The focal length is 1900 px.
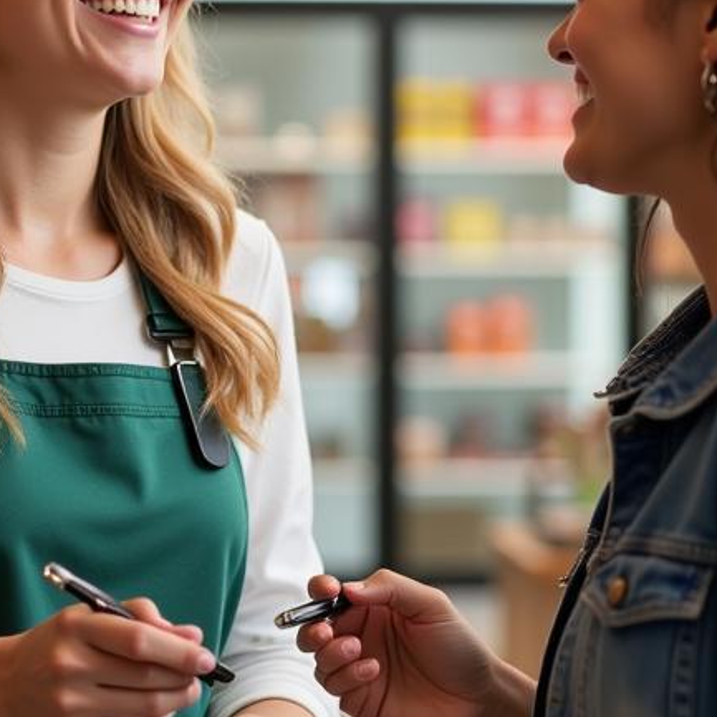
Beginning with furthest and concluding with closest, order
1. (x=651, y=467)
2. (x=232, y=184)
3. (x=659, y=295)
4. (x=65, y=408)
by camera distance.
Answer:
(x=659, y=295)
(x=232, y=184)
(x=65, y=408)
(x=651, y=467)

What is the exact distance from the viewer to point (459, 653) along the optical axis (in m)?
1.66

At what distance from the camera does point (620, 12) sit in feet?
4.46

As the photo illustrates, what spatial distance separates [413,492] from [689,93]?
8.43 metres

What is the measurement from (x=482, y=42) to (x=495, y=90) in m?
0.32

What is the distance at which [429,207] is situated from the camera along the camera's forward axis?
31.6 ft

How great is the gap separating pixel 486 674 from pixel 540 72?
8.23m

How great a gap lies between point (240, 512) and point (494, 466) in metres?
7.81

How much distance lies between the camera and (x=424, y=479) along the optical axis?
31.4 feet

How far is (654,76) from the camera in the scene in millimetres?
1350

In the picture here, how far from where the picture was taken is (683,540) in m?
1.25

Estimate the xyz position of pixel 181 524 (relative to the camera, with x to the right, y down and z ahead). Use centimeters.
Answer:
(-16, 15, 173)

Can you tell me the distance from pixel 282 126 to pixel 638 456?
8.34 metres

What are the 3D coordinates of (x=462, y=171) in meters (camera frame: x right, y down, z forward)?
(0.53, -0.95, 9.64)

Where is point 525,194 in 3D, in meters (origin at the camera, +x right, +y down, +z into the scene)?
(0.85, -0.84, 9.76)

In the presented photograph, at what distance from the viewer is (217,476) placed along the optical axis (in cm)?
179

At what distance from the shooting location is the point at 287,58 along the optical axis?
31.4 feet

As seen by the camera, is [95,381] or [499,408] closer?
[95,381]

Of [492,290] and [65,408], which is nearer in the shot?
[65,408]

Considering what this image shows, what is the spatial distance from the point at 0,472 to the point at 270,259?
50 cm

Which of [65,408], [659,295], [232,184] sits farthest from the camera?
[659,295]

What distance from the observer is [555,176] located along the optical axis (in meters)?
9.79

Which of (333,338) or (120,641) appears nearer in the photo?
(120,641)
